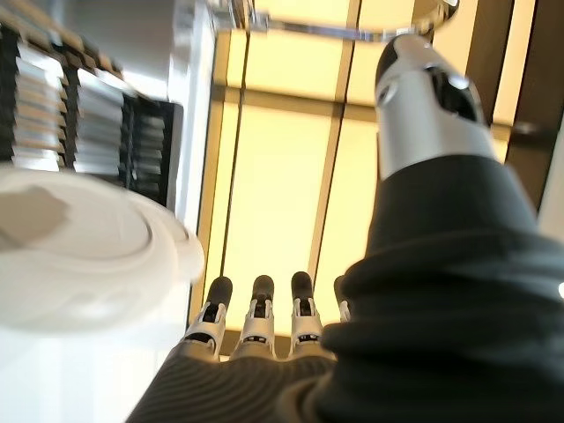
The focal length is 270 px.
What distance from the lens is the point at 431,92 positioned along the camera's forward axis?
0.066 m

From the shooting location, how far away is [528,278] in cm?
4.4

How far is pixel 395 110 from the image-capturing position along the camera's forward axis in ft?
0.229

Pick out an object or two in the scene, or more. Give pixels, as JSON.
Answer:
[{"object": "plate", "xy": [84, 256]}]

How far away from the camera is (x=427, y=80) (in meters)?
0.068

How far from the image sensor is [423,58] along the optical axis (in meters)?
0.073

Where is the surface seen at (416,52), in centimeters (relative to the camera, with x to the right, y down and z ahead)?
(3.7, -4.5, 7.5)

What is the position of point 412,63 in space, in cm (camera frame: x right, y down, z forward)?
(3.5, -4.1, 7.2)

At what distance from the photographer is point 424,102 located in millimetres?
65

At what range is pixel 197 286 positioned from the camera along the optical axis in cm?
65.8

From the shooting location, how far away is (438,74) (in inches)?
2.70
